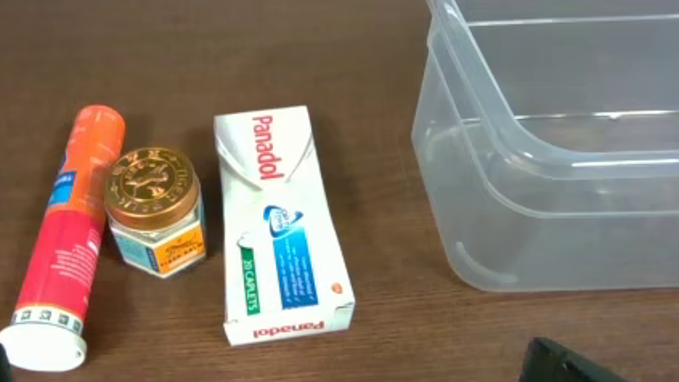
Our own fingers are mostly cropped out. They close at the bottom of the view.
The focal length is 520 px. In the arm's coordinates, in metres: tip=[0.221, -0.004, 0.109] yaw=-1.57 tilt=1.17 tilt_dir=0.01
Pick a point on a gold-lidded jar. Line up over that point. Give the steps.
Gold-lidded jar: at (153, 190)
Spot straight below the gripper: below the image
Offset right in the image: about -0.051 m
Offset up in the image: about 0.106 m
Image right, in the arm's axes = (cos(yaw), sin(yaw)) = (cos(-1.57), sin(-1.57)) = (0.001, -1.000)
Image up, in the arm's axes = (-sin(yaw), cos(yaw)) = (1.000, 0.001)
Move = offset right * image right + offset up * image up = -0.051 * (0.001, -1.000) + 0.106 * (1.000, 0.001) = (0.106, 0.051) m
Target = tip + move = (0.221, -0.004) + (0.106, 0.051) = (0.327, 0.047) m
Length of the move = sqrt(0.106^2 + 0.051^2) = 0.118 m
Lined up before the move (within 0.02 m)? 0.118 >= 0.02, so no
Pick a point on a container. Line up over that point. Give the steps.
Container: at (599, 125)
Spot straight below the gripper: below the image
Offset right in the image: about 0.194 m
Offset up in the image: about 0.195 m
Image right, in the arm's axes = (cos(yaw), sin(yaw)) = (cos(-1.57), sin(-1.57)) = (0.001, -1.000)
Image up, in the arm's axes = (-sin(yaw), cos(yaw)) = (1.000, 0.001)
Move = offset right * image right + offset up * image up = 0.194 * (0.001, -1.000) + 0.195 * (1.000, 0.001) = (0.195, -0.194) m
Target = tip + move = (0.221, -0.004) + (0.195, -0.194) = (0.416, -0.198) m
Length of the move = sqrt(0.195^2 + (-0.194)^2) = 0.275 m
Lined up before the move (within 0.02 m)? 0.275 >= 0.02, so no
